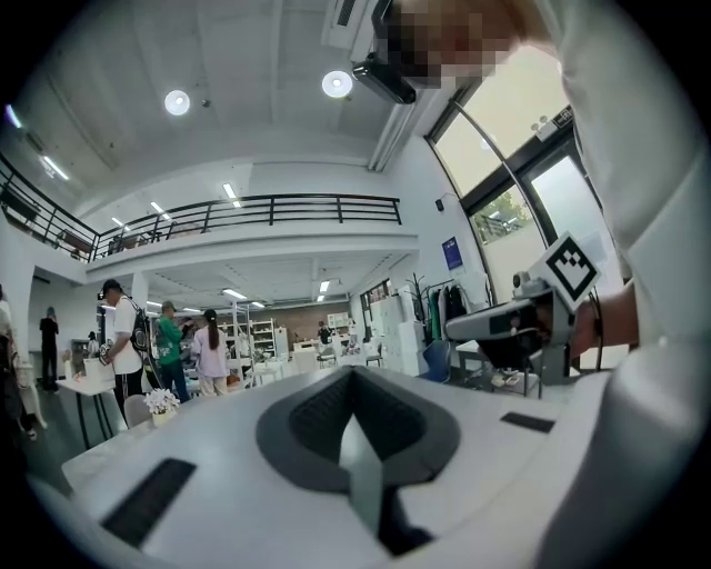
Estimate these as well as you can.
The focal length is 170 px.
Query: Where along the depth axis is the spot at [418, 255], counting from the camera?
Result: Seen from the camera, the spot at [418, 255] lies at a depth of 3.14 metres.
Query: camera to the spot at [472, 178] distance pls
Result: The z-distance from the camera to the spot at [472, 178] is 2.07 metres.
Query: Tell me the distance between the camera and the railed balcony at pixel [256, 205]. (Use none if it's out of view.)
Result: From where the picture was taken, the railed balcony at pixel [256, 205] is about 2.69 metres away.
